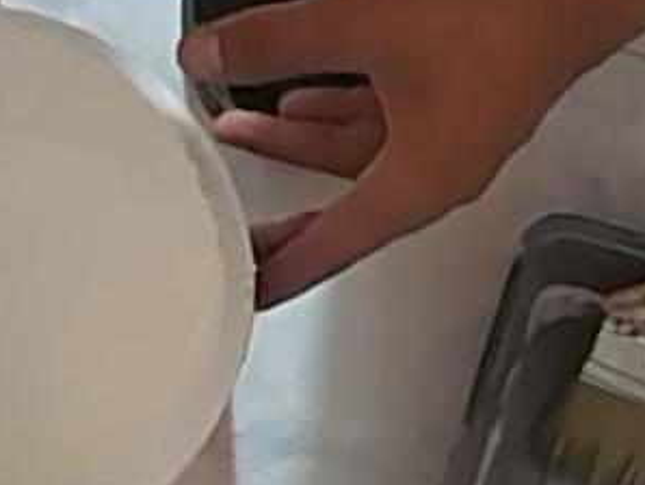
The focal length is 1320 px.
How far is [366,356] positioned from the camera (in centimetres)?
60.8

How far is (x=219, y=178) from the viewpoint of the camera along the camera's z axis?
45.5 centimetres

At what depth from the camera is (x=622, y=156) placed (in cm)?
63.6

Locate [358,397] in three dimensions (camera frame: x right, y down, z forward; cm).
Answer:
(1.6, 7.1, 60.6)

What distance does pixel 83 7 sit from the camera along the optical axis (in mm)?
673

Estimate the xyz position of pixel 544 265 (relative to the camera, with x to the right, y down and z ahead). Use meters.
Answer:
(0.096, 0.010, 0.572)

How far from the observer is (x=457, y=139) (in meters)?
0.415

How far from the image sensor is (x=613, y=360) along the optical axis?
56.2cm

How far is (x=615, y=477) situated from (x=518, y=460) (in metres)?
0.049

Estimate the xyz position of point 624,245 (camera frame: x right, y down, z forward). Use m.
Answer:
(0.130, 0.001, 0.564)

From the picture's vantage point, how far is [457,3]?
0.405 meters

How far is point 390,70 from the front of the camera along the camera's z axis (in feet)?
1.341

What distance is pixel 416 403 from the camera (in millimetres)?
608

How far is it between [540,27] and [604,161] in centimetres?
24.7
